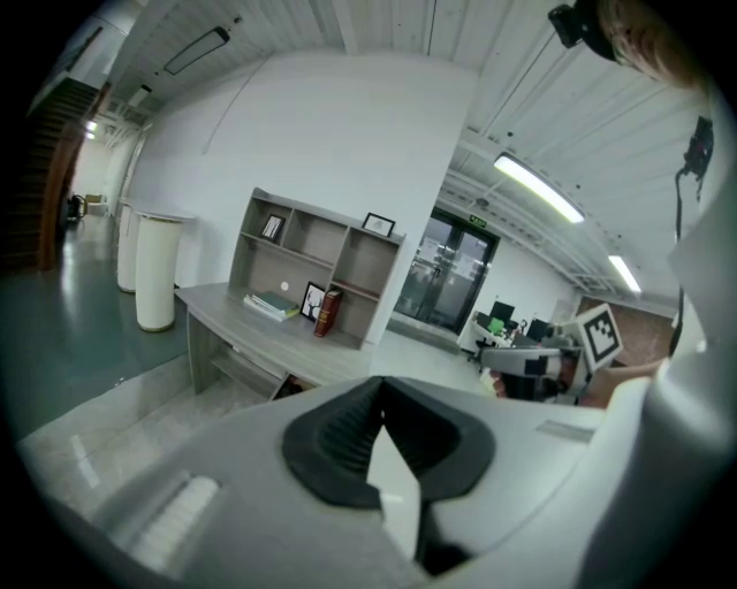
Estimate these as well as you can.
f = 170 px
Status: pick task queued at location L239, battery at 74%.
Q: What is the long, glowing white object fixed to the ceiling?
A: It is a ceiling light.
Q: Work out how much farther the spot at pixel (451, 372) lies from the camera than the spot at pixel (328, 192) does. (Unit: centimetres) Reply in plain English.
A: Roughly 185.4 cm farther from the camera.
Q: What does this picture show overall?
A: A fisheye view past a gripper shows a bright indoor space with a wooden desk and shelves against a white wall, and an office-like area to the right.
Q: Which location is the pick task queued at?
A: The pick task is queued at location L239.
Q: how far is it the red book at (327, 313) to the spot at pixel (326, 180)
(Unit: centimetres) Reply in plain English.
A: Looks like 75.2 cm.
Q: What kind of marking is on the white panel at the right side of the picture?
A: It has a blocky black-and-white square marker pattern.
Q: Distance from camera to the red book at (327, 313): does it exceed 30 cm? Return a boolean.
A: true
